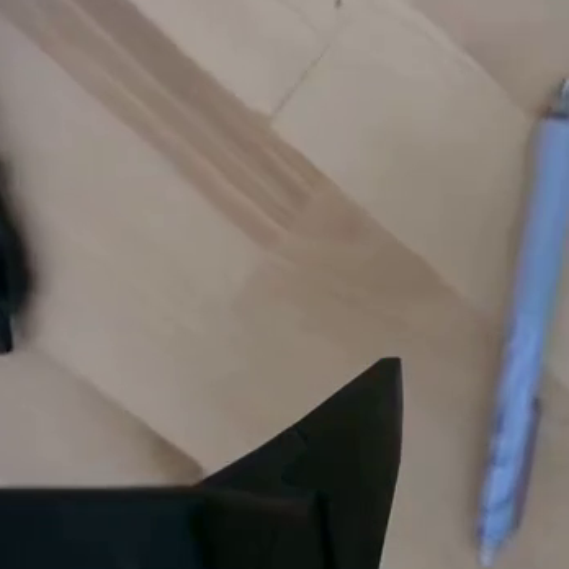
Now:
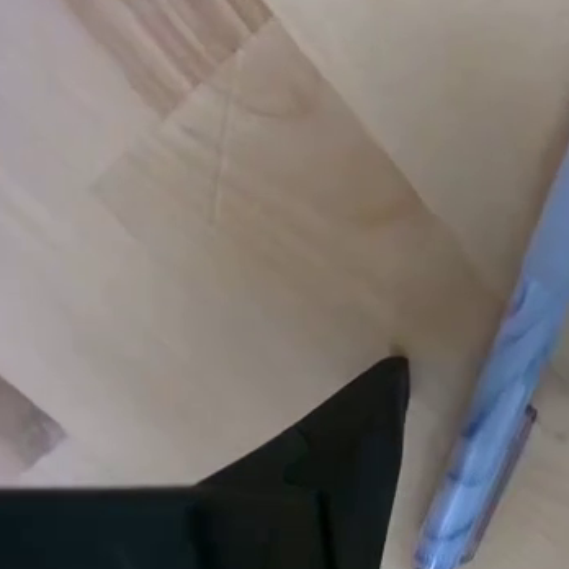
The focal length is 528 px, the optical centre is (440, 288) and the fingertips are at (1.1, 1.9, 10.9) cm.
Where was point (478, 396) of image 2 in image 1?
[498, 401]
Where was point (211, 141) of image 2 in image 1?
[300, 260]
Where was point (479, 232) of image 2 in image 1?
[480, 290]
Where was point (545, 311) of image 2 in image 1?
[532, 329]
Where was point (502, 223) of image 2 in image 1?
[493, 281]
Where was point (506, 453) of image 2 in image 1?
[525, 439]
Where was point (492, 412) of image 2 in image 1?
[509, 409]
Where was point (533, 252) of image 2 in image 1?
[517, 294]
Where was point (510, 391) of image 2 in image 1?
[518, 392]
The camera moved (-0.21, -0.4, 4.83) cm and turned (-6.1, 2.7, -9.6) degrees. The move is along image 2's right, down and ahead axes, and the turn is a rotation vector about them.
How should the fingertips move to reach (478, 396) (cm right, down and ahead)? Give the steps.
Same point in image 1: (498, 401)
Lens distortion: small
With the camera's turn undone = (498, 401) rotated by (6.1, -2.7, 9.6) degrees = (458, 349)
Shift in y = 349 - 396 = -47 px
Pixels from centre = 349 - 288 = 61 px
Depth = (focal length · move down - pixels from centre · move ahead) / shift = (528 · (-0.4) - 61 · 4.83) / (-47) = (-211.2 - 294.63) / (-47) = -505.83 / (-47) = 10.8 cm
Right of the camera = (x - centre x) · depth / focal length = (478 - 440) · 10.8 / 528 = 0.8 cm
Down from the camera = (y - centre y) · depth / focal length = (396 - 288) · 10.8 / 528 = 2.2 cm
From the fingertips = (right, down, depth) - fingertips = (0.8, 2.2, 10.8) - (1.1, 1.9, 10.9) = (-0.3, 0.3, -0.1) cm
Between the fingers? yes
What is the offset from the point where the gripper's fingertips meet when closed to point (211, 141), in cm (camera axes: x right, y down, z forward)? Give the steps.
Same point in image 1: (300, 260)
Lens distortion: small
With the camera's turn undone = (300, 260) rotated by (6.1, -2.7, 9.6) degrees = (283, 177)
Shift in x = 283 - 211 = 72 px
Pixels from centre = 283 - 440 = -157 px
Depth = (focal length · move right - pixels from centre · move ahead) / shift = (528 · (-0.21) - (-157) · 4.83) / 72 = (-110.88 - (-758.31)) / 72 = 647.43 / 72 = 9.0 cm
Right of the camera = (x - centre x) · depth / focal length = (211 - 440) · 9.0 / 528 = -3.9 cm
Down from the camera = (y - centre y) · depth / focal length = (141 - 288) · 9.0 / 528 = -2.5 cm
From the fingertips = (right, down, depth) - fingertips = (-3.9, -2.5, 9.0) - (1.1, 1.9, 10.9) = (-5.0, -4.4, -1.9) cm
Between the fingers? no
